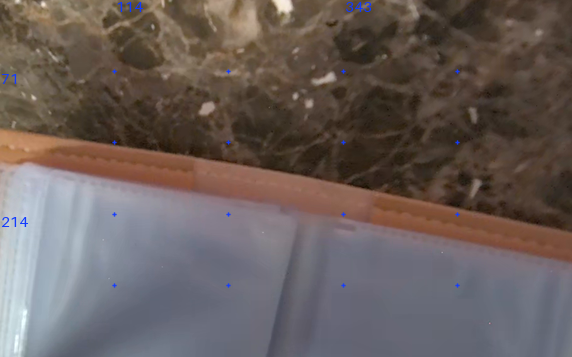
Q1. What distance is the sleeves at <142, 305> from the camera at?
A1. 3.5 inches from the camera.

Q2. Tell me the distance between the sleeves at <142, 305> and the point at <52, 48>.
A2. It's about 2.9 inches.

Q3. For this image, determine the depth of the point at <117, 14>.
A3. The depth is 4.3 inches.

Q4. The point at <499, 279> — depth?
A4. It's about 3.8 inches away.

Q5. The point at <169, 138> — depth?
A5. It's about 4.3 inches away.

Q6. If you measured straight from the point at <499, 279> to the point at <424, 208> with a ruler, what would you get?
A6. Around 0.8 inches, point to point.

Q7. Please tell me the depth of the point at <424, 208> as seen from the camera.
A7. 4.2 inches.

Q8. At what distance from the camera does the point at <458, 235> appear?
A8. It's roughly 4.2 inches from the lens.

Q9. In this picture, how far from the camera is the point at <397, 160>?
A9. Roughly 4.2 inches from the viewpoint.

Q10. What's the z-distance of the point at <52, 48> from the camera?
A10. 4.4 inches, roughly.

